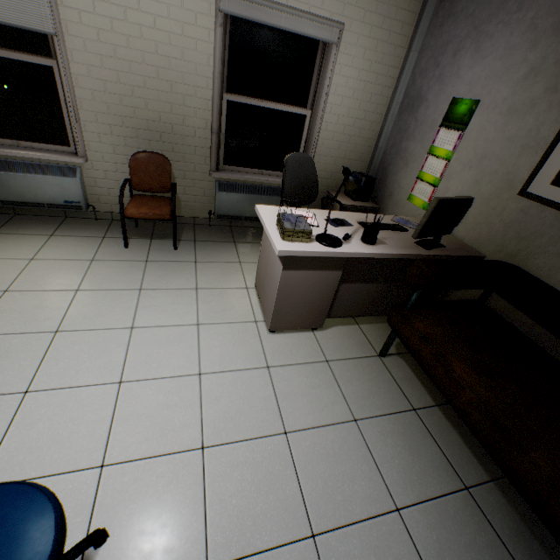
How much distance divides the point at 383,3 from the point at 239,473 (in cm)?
452

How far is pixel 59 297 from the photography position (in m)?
2.34

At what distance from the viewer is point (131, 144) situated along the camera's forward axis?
3193mm

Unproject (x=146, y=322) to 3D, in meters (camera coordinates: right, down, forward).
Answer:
(-1.09, 0.35, 2.29)

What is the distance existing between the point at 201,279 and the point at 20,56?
2.69 m

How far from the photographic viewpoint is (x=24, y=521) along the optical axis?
824 millimetres

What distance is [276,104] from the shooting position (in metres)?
3.42

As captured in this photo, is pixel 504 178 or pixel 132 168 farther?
pixel 132 168

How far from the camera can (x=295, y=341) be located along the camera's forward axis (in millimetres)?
2408

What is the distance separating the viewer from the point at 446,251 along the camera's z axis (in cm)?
237

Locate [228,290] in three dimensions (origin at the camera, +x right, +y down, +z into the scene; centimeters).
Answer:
(-52, 10, 283)

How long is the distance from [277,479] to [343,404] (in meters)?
0.68

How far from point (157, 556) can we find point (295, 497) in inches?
26.3

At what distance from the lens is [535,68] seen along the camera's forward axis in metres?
2.10

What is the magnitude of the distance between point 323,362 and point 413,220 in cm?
180

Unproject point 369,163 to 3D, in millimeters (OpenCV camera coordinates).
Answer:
(1290, -1680, 4027)

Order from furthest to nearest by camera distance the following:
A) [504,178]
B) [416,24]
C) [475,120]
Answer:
[416,24], [475,120], [504,178]

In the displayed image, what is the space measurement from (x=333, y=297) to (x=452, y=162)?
1.84 m

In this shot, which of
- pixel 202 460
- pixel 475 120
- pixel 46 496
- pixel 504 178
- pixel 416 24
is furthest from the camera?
pixel 416 24

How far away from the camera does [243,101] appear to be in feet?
10.9

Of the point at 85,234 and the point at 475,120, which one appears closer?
the point at 475,120

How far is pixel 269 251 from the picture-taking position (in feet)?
7.68
